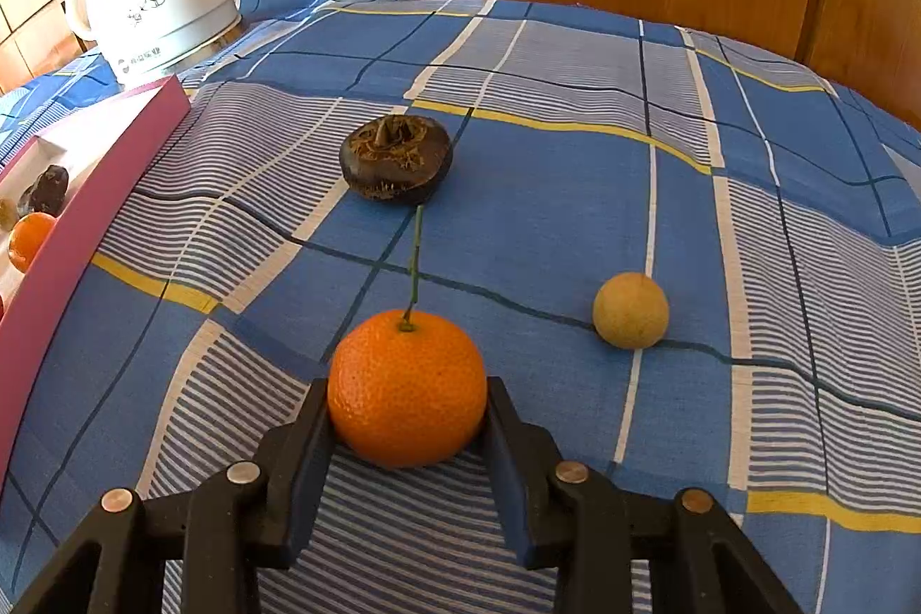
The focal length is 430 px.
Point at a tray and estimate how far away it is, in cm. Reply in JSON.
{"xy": [126, 127], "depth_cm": 20.2}
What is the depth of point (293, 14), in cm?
39.1
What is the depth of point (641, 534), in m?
0.062
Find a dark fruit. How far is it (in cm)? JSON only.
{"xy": [397, 159], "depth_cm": 16.6}
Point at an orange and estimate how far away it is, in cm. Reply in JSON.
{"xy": [405, 392], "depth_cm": 9.5}
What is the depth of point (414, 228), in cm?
16.8
